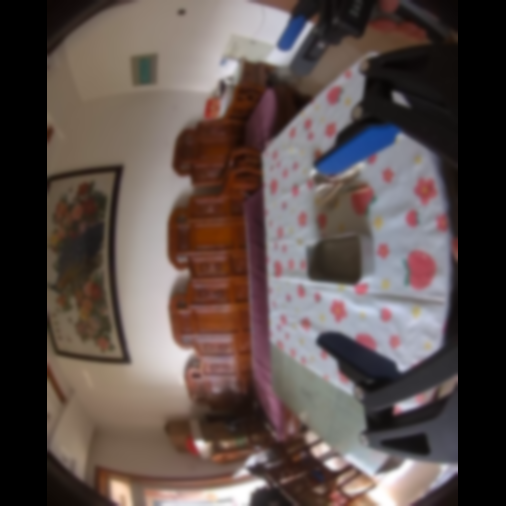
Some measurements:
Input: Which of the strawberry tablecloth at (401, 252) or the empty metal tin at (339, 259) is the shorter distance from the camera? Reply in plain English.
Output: Pretty sure it's the strawberry tablecloth.
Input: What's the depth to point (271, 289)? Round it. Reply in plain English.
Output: That's 0.9 m.
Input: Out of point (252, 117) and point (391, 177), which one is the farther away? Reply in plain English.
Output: Point (252, 117) is the more distant one.
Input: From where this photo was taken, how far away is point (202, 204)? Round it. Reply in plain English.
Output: Approximately 1.5 m.
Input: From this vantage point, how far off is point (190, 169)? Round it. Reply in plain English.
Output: About 1.5 m.
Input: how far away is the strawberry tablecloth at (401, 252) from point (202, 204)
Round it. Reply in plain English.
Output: approx 1.5 m
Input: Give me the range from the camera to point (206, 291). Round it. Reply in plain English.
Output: It's roughly 1.5 m from the lens.
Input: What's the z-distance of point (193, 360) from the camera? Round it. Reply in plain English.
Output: The depth is 1.5 m.
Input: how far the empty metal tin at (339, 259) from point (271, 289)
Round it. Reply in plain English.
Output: Approximately 0.5 m.
